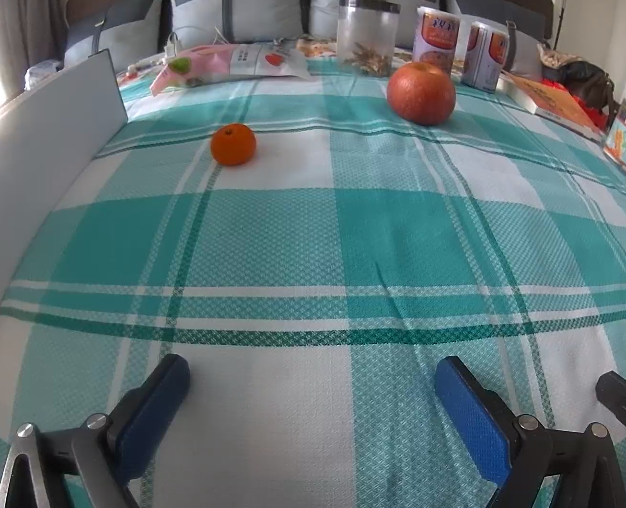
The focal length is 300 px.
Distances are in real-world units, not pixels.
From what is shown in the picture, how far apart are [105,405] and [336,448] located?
98 mm

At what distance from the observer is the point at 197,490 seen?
75mm

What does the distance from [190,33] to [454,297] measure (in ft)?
4.088

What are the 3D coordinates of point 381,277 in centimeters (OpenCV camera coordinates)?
(3.2, 1.1, 13.6)

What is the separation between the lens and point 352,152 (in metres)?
0.206

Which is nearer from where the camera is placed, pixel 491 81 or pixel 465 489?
pixel 465 489

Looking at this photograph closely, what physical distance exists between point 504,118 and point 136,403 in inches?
17.57

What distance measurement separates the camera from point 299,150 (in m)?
0.208

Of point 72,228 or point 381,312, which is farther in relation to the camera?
point 72,228

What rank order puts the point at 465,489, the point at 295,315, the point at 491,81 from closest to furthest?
the point at 465,489 < the point at 295,315 < the point at 491,81

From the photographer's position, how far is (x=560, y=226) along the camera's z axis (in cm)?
16.8

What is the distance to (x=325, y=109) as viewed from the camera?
26.2cm

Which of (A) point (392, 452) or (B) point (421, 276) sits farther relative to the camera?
(B) point (421, 276)

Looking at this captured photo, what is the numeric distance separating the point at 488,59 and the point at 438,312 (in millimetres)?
451

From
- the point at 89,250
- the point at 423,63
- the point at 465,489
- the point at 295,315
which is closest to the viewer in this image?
the point at 465,489

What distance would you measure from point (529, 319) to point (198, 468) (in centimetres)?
16.5

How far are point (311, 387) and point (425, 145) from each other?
20.5 cm

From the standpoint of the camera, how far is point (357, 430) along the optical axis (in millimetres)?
92

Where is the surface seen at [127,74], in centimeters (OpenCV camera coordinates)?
(-68.6, -68.9, 79.9)

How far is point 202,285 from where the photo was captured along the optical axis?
5.26 inches

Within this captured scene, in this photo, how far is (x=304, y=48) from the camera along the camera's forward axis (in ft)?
2.675

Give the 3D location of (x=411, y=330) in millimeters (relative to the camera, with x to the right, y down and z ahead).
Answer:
(42, 32, 118)

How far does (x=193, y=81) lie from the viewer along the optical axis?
0.328 meters
